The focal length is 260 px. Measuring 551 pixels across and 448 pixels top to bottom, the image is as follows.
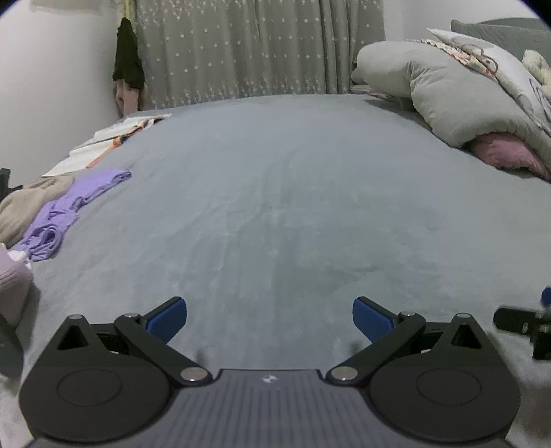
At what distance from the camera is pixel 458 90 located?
17.22 inches

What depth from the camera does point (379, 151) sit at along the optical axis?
45.0 cm

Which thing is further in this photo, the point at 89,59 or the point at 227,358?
the point at 89,59

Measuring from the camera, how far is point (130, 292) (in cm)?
21.4

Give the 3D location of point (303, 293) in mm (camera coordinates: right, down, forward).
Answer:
(26, 42, 199)

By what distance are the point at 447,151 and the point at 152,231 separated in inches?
24.29

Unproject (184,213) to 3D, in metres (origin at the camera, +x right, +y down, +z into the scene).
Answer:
(-0.110, -0.034, 0.319)

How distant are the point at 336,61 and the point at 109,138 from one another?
1.961 m

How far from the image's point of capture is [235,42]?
1.734 metres

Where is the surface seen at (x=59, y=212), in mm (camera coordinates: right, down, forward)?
(-385, -50, 352)

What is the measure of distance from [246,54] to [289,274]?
2.280 m

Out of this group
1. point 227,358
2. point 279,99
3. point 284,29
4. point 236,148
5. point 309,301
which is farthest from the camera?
point 284,29

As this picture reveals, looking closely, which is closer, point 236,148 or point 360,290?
point 360,290

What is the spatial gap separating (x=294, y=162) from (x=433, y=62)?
1.893 ft

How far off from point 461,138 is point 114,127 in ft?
4.350

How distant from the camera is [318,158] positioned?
427 mm

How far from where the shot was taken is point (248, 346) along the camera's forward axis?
0.552ft

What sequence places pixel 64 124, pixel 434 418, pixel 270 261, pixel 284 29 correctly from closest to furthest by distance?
pixel 434 418, pixel 270 261, pixel 64 124, pixel 284 29

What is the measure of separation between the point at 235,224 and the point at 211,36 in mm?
2301

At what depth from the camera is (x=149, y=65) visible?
1.803 m

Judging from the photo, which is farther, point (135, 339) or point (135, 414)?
point (135, 339)

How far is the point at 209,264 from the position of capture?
23.8 centimetres

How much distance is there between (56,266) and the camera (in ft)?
0.833
